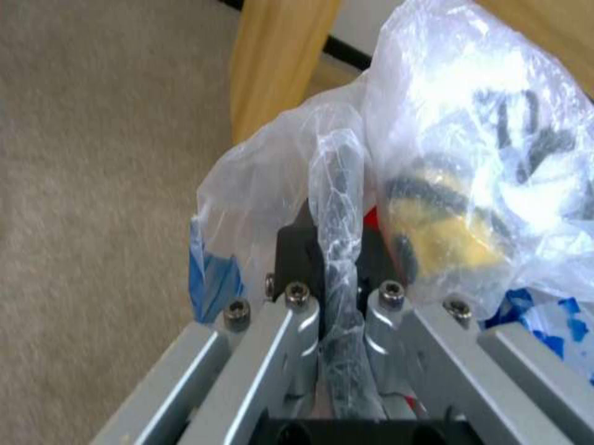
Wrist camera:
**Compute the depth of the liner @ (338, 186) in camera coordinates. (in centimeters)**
roughly 11.2 centimeters

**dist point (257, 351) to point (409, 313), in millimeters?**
roughly 44 millimeters

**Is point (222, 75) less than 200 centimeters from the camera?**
yes

